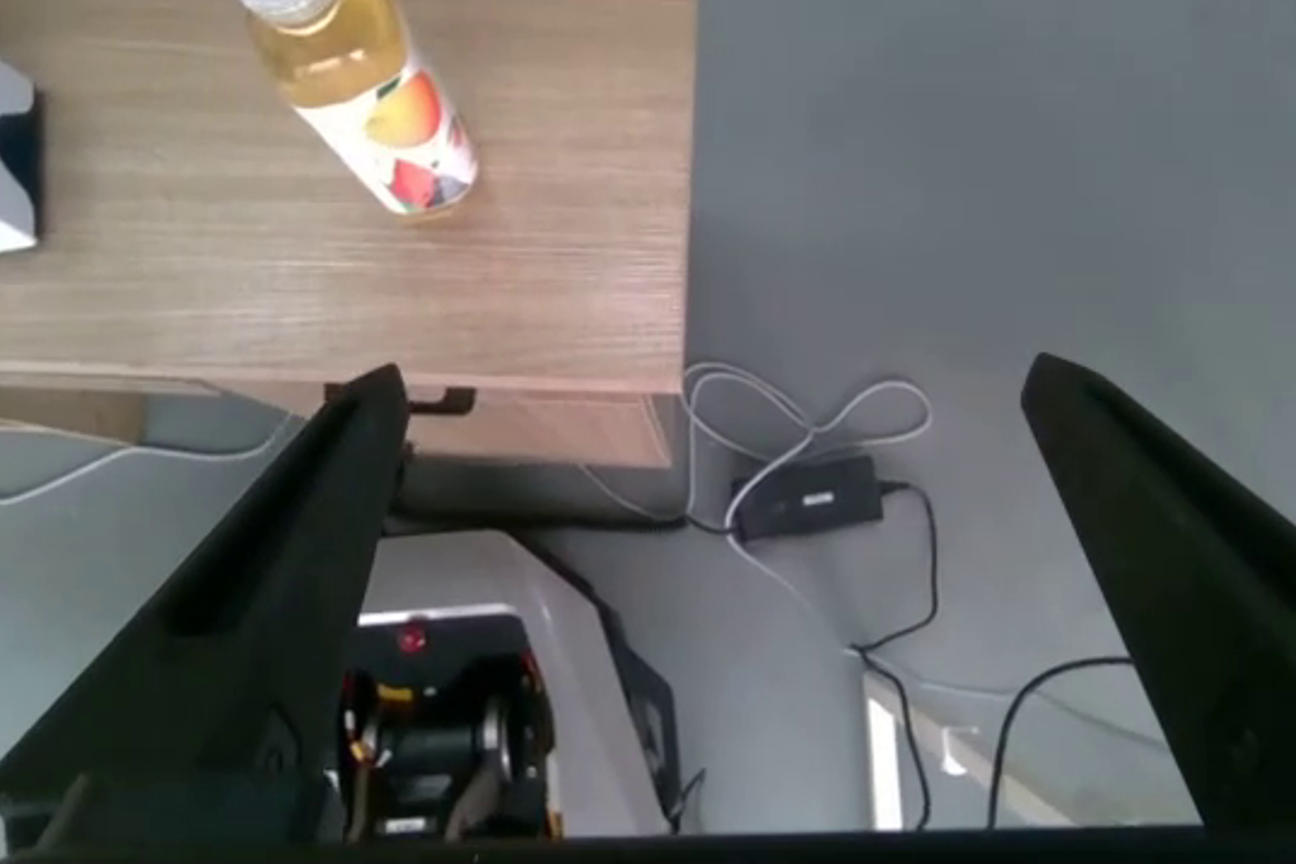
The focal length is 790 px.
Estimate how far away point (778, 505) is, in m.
1.154
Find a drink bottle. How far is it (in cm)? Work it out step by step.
Location: (355, 92)
Endpoints: (308, 122), (422, 58)
Apparent span = √((422 - 308)² + (122 - 58)²) = 131 px
Real span ≈ 5.8 cm
Depth = focal length × real span / apparent span = 790 × 5.8 / 131 = 35.0 cm
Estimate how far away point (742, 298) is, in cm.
124.9
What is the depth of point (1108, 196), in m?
1.243
